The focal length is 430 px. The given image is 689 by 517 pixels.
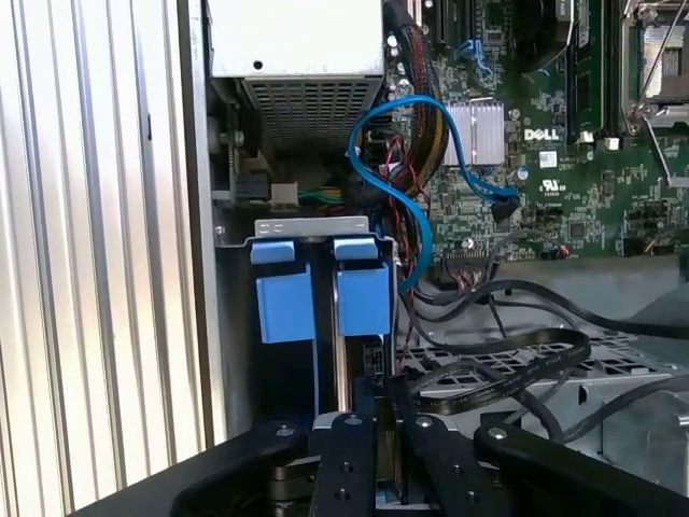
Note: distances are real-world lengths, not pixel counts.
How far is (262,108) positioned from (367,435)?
145 mm

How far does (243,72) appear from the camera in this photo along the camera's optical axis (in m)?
0.15

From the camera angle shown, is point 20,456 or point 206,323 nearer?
point 206,323

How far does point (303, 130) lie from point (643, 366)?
24.5cm

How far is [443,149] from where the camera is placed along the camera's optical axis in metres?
0.24

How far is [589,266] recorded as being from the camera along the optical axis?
1.099 feet

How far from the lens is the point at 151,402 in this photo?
0.31 m

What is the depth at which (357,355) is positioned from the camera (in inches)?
6.90

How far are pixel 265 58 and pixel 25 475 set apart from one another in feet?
1.12

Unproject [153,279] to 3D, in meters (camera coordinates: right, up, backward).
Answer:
(-0.139, -0.011, -0.310)

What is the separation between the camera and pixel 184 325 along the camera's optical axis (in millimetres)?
314

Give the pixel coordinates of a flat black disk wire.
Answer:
(524, 377)

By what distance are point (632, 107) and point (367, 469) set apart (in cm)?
34.9

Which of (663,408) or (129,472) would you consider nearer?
(663,408)

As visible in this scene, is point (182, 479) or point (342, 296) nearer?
point (182, 479)

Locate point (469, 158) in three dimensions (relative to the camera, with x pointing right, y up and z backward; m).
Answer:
(0.089, 0.075, -0.301)

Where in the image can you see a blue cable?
[424, 233]

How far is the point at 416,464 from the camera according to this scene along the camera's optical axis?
0.302 feet

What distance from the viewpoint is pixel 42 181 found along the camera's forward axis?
0.30m
